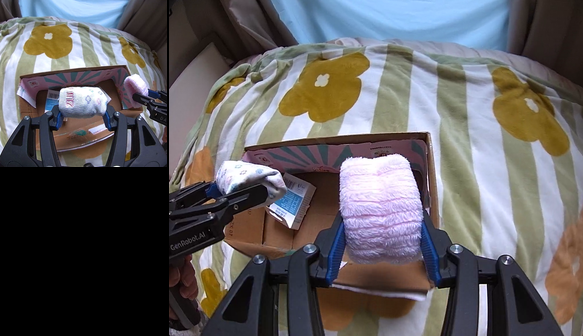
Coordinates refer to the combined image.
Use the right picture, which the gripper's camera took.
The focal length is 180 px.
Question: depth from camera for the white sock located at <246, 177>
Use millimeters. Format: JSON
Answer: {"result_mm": 127}

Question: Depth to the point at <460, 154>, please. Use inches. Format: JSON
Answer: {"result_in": 11.5}

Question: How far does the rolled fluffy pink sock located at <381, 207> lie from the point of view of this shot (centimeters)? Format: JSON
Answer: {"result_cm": 10.3}

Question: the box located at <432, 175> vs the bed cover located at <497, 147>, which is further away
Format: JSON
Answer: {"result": "bed cover"}

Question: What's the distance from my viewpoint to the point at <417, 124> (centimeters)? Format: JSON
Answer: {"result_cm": 33.1}

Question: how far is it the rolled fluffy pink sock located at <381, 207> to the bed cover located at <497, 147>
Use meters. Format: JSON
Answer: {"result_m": 0.300}

